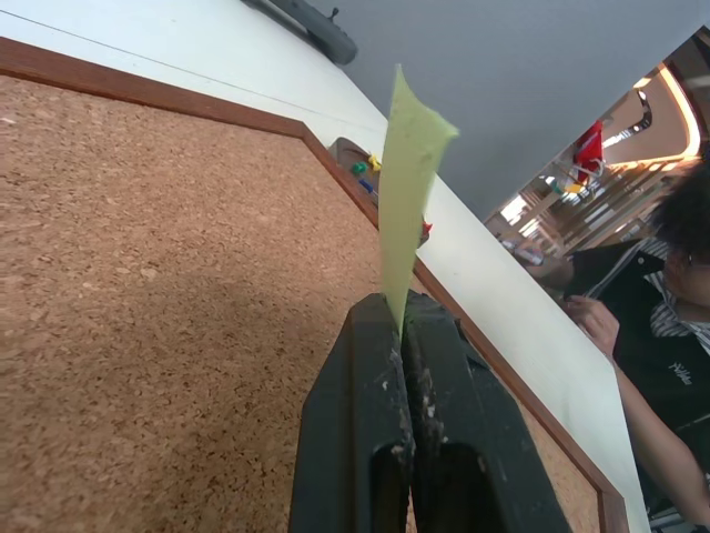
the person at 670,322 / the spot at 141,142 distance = 40.4 inches
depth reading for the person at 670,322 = 34.3 inches
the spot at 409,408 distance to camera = 2.5 inches
